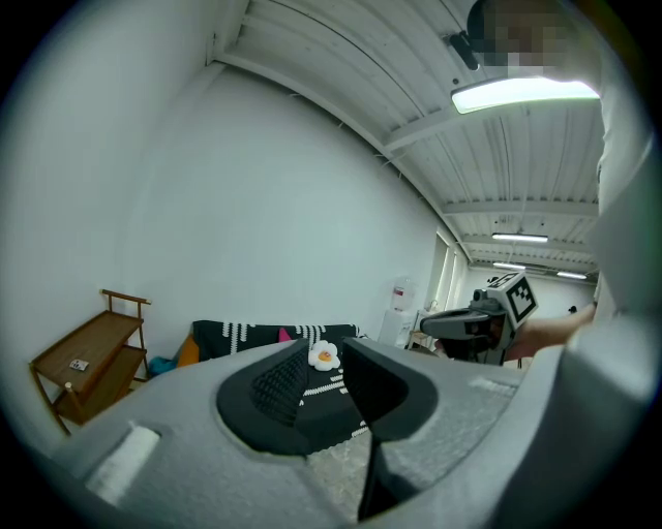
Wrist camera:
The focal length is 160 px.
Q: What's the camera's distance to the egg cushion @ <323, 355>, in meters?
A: Looks like 1.293 meters.
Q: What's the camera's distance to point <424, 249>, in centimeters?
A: Estimated at 264.4 centimeters.
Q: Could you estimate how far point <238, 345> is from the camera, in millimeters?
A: Its depth is about 999 millimeters.
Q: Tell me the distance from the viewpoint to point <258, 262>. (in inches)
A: 45.2 inches.
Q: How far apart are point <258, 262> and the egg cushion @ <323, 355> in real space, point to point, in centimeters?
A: I get 99.4 centimeters.
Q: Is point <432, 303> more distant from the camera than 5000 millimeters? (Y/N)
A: N
